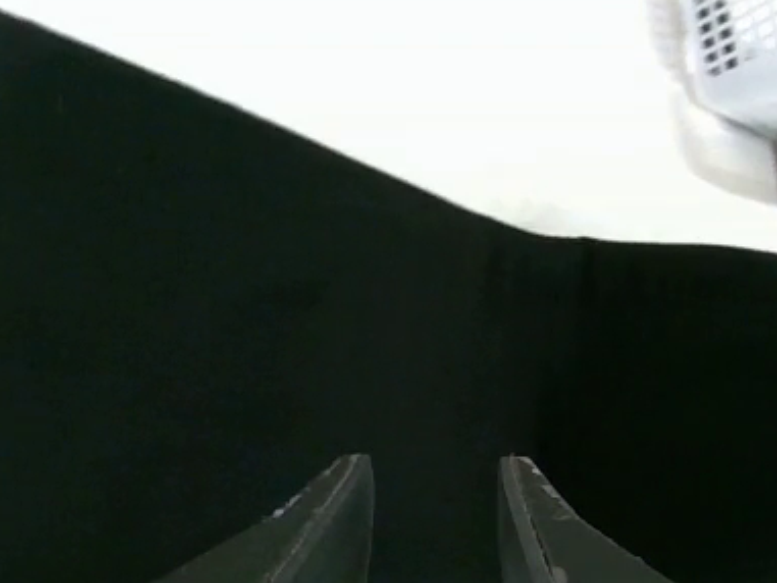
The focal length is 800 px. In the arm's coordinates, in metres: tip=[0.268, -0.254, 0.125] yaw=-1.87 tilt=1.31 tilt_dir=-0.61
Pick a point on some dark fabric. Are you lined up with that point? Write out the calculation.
Dark fabric: at (129, 308)
Where the gripper would land, going straight down: (144, 519)
Offset right in the picture ≈ -0.013 m
Offset up in the picture ≈ 0.058 m
Picture right, in the arm's axes = (cos(yaw), sin(yaw)) = (cos(-1.87), sin(-1.87)) = (-0.295, -0.956)
Picture up, in the arm's axes = (-sin(yaw), cos(yaw)) = (0.956, -0.295)
Move = offset right × picture right + offset up × picture up = -0.013 × (-0.295, -0.956) + 0.058 × (0.956, -0.295) = (0.059, -0.005) m
New position = tip + move = (0.268, -0.254) + (0.059, -0.005) = (0.327, -0.259) m
Distance to move = √(0.059² + (-0.005)²) = 0.059 m
Lined up (within 0.02 m)? 0.059 ≥ 0.02, so no
